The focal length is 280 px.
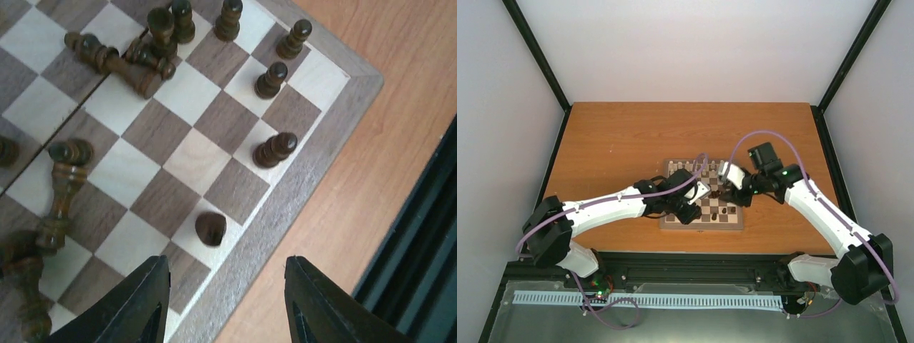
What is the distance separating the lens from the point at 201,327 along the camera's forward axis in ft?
0.52

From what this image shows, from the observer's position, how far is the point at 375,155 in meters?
0.22

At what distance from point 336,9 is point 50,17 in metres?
0.20

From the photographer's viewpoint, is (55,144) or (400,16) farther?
(400,16)

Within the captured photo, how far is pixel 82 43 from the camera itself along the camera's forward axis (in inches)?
5.95

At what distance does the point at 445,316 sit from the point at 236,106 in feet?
0.72

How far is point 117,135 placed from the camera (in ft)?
0.53

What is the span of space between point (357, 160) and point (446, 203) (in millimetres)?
94

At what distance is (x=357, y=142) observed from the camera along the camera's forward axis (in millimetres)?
214

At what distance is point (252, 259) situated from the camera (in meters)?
0.17

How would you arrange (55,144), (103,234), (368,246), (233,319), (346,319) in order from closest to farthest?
(346,319) → (55,144) → (103,234) → (233,319) → (368,246)

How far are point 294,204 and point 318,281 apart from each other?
106 millimetres

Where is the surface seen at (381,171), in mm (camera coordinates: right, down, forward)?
(118, 1, 215)

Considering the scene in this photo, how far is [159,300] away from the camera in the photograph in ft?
0.27

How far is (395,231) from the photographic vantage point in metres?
0.24

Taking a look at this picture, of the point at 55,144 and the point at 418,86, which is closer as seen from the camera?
the point at 55,144

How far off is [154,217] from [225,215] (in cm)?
4.1

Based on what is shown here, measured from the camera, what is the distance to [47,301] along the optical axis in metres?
0.15

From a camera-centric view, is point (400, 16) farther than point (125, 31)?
Yes

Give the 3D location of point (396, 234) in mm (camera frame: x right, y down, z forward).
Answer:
(142, 53, 236)

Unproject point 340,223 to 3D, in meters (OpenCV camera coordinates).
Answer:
(0.082, 0.038, 0.205)

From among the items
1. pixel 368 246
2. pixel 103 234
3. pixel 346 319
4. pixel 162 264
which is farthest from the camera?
pixel 368 246

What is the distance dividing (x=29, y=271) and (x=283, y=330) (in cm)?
15.8
